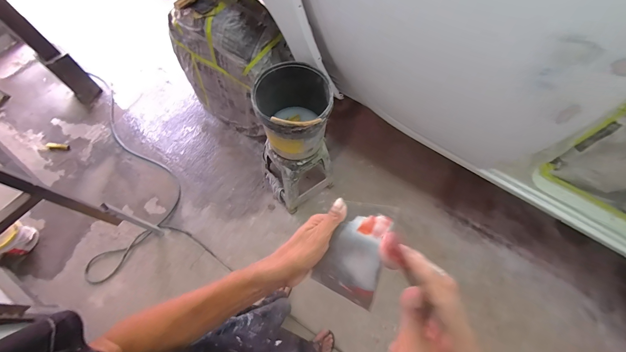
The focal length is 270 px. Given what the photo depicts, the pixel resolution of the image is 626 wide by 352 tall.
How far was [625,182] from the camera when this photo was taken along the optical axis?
906mm

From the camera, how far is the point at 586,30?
590 mm

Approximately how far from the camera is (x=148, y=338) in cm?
34.8

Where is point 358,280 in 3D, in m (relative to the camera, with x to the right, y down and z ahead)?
(0.064, 0.149, 0.378)

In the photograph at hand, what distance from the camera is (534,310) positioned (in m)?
1.359

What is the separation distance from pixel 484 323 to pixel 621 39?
4.126ft

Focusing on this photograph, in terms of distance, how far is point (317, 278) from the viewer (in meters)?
0.381

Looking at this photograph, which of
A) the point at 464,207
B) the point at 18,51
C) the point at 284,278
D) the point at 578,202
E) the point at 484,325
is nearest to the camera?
the point at 284,278

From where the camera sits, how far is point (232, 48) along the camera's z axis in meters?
1.168

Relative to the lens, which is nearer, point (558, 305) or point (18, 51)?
point (558, 305)

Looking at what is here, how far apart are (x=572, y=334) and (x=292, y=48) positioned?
1.937 m

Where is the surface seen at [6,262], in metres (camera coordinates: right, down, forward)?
(-1.570, 0.441, 1.365)

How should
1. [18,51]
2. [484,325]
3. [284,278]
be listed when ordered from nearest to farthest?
[284,278] < [484,325] < [18,51]

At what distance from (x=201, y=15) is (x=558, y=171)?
1.545 metres

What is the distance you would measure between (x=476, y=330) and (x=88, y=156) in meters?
2.393

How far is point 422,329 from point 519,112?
78.8 cm

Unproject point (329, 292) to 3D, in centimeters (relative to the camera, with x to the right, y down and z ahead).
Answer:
(8.8, 61.5, 140.2)

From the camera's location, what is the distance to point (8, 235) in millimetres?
1233

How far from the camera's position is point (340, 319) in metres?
1.355

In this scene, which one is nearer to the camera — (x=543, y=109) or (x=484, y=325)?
(x=543, y=109)

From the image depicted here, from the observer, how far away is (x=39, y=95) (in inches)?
66.39

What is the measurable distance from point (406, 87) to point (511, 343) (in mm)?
1360

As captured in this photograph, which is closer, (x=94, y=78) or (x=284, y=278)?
(x=284, y=278)
